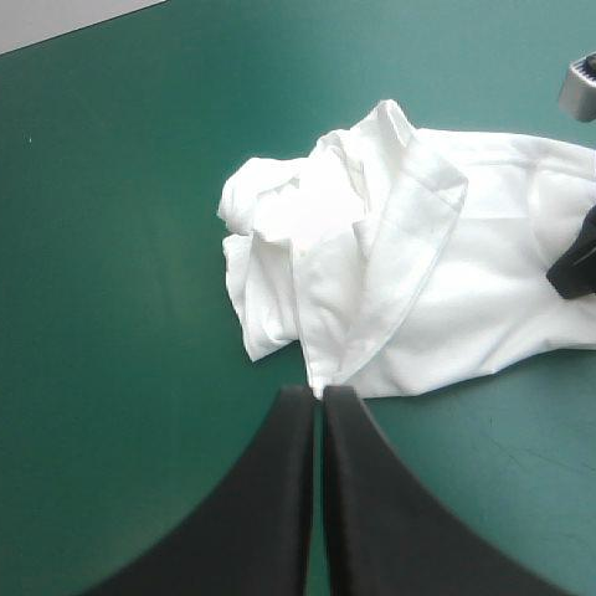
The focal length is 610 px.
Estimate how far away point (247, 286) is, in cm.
45.8
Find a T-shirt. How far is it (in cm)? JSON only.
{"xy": [419, 298], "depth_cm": 41.1}
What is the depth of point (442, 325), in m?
0.405
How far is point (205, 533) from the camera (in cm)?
7.0
